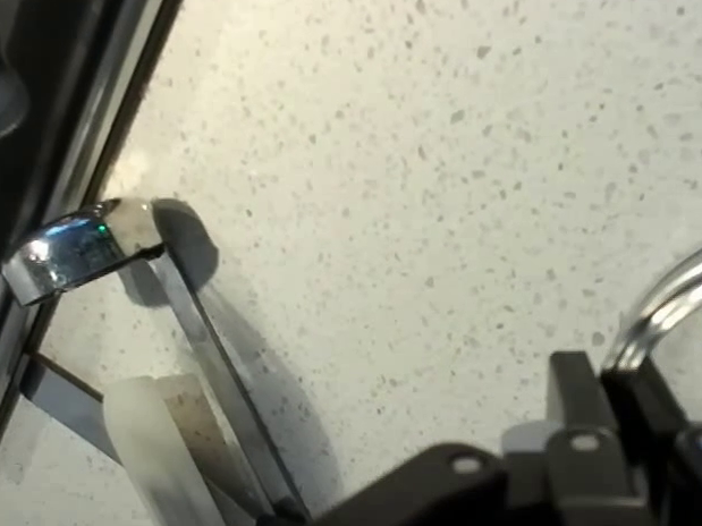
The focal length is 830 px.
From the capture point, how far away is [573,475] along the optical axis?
11.4cm

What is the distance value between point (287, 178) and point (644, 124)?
12.3 centimetres

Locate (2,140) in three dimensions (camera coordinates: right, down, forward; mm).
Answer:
(-118, -41, 305)

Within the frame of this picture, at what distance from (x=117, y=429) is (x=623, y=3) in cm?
26.0

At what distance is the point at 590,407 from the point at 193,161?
0.682 ft

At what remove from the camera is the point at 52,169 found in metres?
0.322

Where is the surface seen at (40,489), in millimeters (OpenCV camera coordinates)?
(-160, 119, 447)

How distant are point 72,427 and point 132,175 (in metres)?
0.140

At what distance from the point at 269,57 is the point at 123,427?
0.169 m

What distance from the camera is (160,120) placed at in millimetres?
315

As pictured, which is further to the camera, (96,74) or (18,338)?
(18,338)

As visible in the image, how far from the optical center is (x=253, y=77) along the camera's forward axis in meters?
0.283

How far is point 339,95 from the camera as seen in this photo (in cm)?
26.6

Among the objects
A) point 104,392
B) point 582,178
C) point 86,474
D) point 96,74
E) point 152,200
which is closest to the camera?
point 582,178

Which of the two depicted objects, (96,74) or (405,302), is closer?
(405,302)

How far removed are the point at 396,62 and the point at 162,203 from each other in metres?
0.120

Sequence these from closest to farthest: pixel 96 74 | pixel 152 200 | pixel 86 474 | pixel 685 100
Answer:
pixel 685 100
pixel 96 74
pixel 152 200
pixel 86 474

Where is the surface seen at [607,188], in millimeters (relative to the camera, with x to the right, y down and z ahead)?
(70, -20, 224)

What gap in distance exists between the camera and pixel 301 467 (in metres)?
0.329

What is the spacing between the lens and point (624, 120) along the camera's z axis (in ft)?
0.707

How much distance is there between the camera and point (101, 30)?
0.288 m

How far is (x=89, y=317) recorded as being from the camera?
1.236 ft

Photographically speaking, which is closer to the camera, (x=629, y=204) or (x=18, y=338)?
(x=629, y=204)
